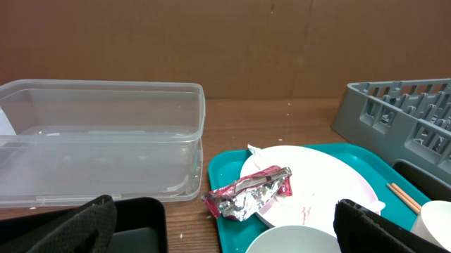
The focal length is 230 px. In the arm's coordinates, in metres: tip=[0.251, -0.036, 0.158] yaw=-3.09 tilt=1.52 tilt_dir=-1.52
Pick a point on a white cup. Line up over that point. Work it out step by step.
White cup: pixel (431, 228)
Going straight down, the gripper lands: below the image
Gap right in the image ≈ 0.181 m
Gap up in the image ≈ 0.060 m
Image right, in the arm's axes = (cos(yaw), sin(yaw)) = (cos(-3.09), sin(-3.09)) = (-0.999, -0.052)
Image up, in the arm's axes = (-sin(yaw), cos(yaw)) = (0.052, -0.999)
Move = gap right × image right + gap up × image up = 0.181 × (-0.999, -0.052) + 0.060 × (0.052, -0.999) = (-0.178, -0.069) m
New position = tip + move = (0.251, -0.036) + (-0.178, -0.069) = (0.073, -0.105) m
Length of the move = √((-0.178)² + (-0.069)²) = 0.191 m
Lined up to begin with (within 0.02 m)? 0.191 ≥ 0.02, so no
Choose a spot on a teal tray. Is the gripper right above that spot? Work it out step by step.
Teal tray: pixel (238, 232)
Going straight down, the gripper lands: below the image
Gap right in the image ≈ 0.028 m
Gap up in the image ≈ 0.109 m
Image right, in the arm's axes = (cos(yaw), sin(yaw)) = (cos(-3.09), sin(-3.09)) = (-0.999, -0.052)
Image up, in the arm's axes = (-sin(yaw), cos(yaw)) = (0.052, -0.999)
Move = gap right × image right + gap up × image up = 0.028 × (-0.999, -0.052) + 0.109 × (0.052, -0.999) = (-0.022, -0.110) m
New position = tip + move = (0.251, -0.036) + (-0.022, -0.110) = (0.229, -0.146) m
Length of the move = √((-0.022)² + (-0.110)²) = 0.112 m
Lined up (within 0.02 m)? 0.112 ≥ 0.02, so no
